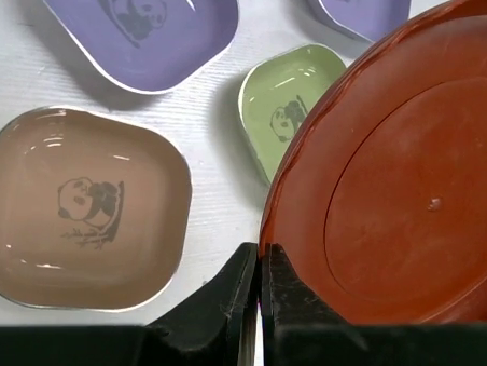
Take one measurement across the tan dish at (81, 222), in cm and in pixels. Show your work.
True span ~ 14.3 cm
Opposite edges: (65, 307), (100, 117)
Apparent span = sqrt((100 - 65)**2 + (307 - 117)**2) = 193 px
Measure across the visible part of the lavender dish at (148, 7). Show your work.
True span ~ 14.5 cm
Opposite edges: (56, 16), (238, 16)
Apparent span = 238 - 56 = 182 px
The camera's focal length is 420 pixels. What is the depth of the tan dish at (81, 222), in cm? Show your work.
Distance from the camera = focal length * true span / apparent span = 420 * 14.3 / 193 = 31.1 cm
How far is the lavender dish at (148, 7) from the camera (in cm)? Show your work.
Distance from the camera = focal length * true span / apparent span = 420 * 14.5 / 182 = 33.5 cm
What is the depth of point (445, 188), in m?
0.170
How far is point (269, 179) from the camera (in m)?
0.419
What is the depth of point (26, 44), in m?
0.310
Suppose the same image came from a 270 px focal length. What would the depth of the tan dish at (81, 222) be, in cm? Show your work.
Distance from the camera = focal length * true span / apparent span = 270 * 14.3 / 193 = 20.0 cm
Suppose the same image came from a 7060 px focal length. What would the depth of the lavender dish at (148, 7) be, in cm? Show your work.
Distance from the camera = focal length * true span / apparent span = 7060 * 14.5 / 182 = 562.5 cm
